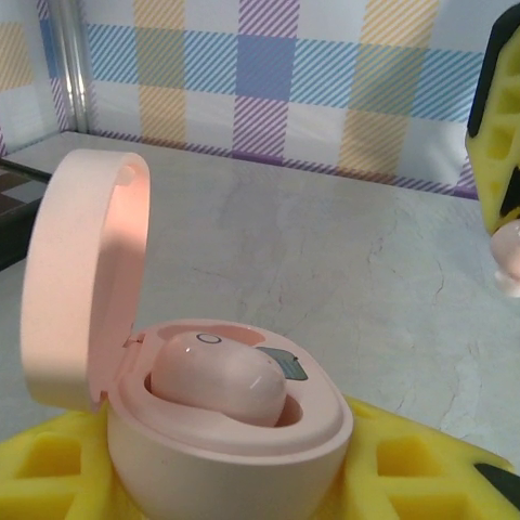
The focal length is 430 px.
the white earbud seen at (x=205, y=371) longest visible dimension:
0.8 inches
